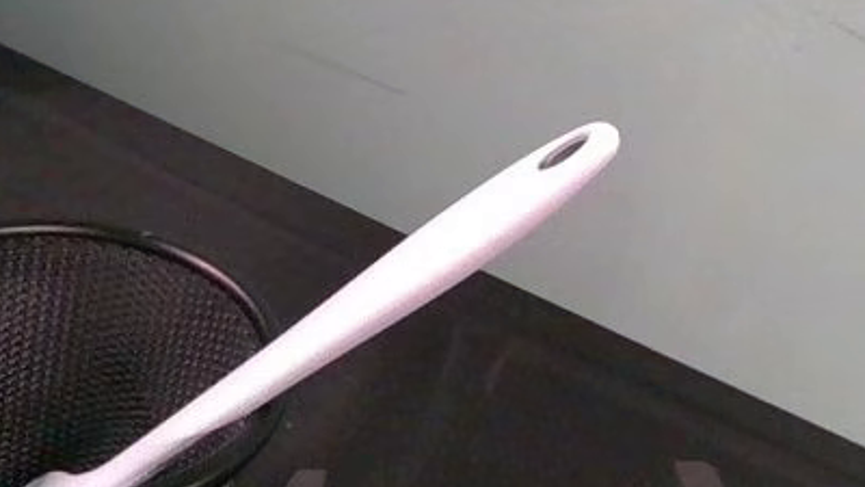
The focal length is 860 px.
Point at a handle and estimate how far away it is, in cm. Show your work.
Location: (509, 208)
Endpoints: (337, 292), (369, 336)
Size in the image = sqrt((369 - 337)^2 + (336 - 292)^2) = 54 px
True size: about 1.0 cm
Depth = focal length * true size / size in the image = 860 * 1.0 / 54 = 15.9 cm
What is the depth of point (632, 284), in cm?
76.2
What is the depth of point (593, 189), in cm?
74.0
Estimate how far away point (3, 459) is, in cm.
20.7
